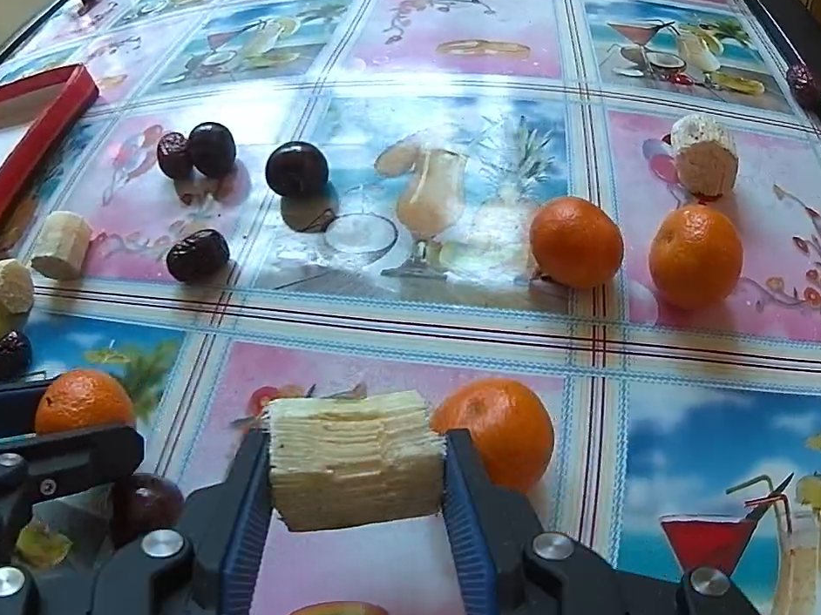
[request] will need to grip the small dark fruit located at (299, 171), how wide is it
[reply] About 0.028 m, judging by the image.
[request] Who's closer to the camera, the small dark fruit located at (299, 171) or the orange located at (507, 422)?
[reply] The orange is nearer.
